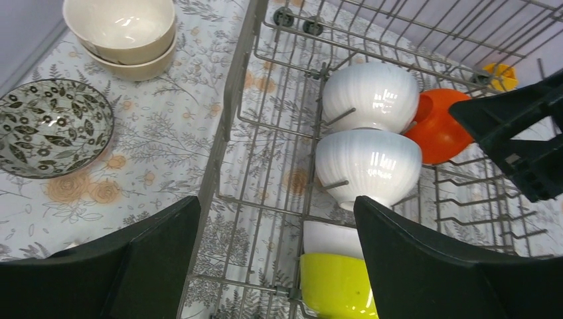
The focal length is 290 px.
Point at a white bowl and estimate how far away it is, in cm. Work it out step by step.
Location: (372, 86)
Opposite edges: (322, 95), (418, 98)
Size in pixels = sqrt((418 - 322)^2 + (98 - 95)^2) = 96 px
Actual size ≈ 11.0 cm
Depth = focal length * actual size / size in pixels = 290 * 11.0 / 96 = 33.2 cm
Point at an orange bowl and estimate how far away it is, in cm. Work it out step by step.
Location: (442, 139)
Opposite edges: (436, 89), (439, 163)
Size in pixels = sqrt((439 - 436)^2 + (163 - 89)^2) = 74 px
Actual size ≈ 10.0 cm
Depth = focal length * actual size / size in pixels = 290 * 10.0 / 74 = 39.2 cm
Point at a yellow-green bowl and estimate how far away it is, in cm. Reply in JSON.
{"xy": [334, 280], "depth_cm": 24.3}
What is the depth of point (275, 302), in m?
0.339
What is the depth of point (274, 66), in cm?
46.2
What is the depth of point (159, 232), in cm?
9.9
